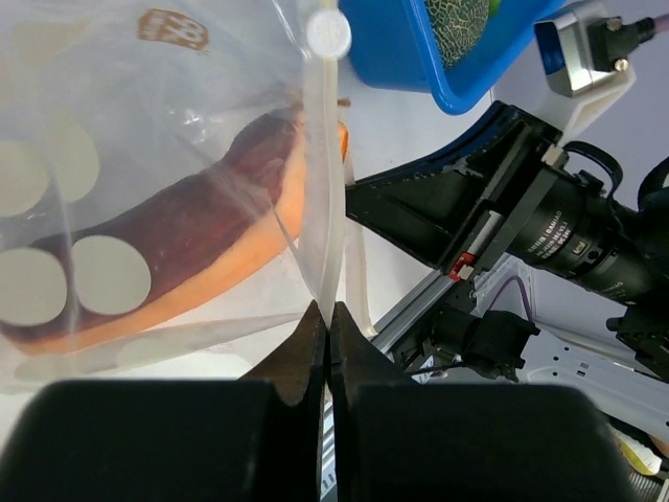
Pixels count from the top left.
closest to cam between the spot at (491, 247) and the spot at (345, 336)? spot at (345, 336)
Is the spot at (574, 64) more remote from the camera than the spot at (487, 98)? No
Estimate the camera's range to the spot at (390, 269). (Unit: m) 0.540
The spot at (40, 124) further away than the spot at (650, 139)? No
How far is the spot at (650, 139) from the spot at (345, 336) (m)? 0.667
